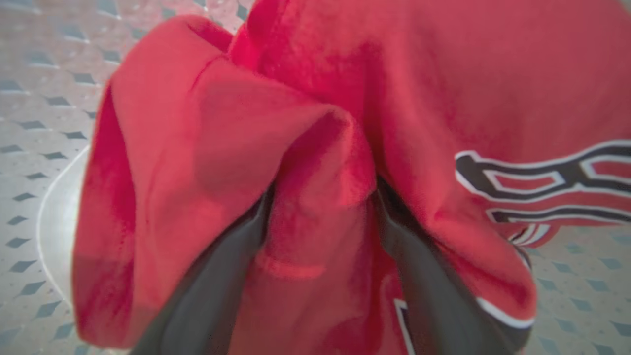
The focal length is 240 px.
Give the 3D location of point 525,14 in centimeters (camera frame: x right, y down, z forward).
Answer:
(5.1, -3.8, 5.5)

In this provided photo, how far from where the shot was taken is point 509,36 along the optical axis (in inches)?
2.28

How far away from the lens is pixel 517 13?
55 millimetres

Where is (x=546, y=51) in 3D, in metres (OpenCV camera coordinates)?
(0.059, -0.030, 0.058)

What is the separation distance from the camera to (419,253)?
0.070m

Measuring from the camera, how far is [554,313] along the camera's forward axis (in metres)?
0.116

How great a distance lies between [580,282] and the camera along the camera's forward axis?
117 mm

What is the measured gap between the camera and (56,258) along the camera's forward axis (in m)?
0.101

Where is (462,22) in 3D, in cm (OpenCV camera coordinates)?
(3.7, -3.7, 5.9)

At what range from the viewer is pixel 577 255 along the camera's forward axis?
0.123 m

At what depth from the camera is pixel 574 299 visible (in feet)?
0.378

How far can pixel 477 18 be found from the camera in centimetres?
5.8
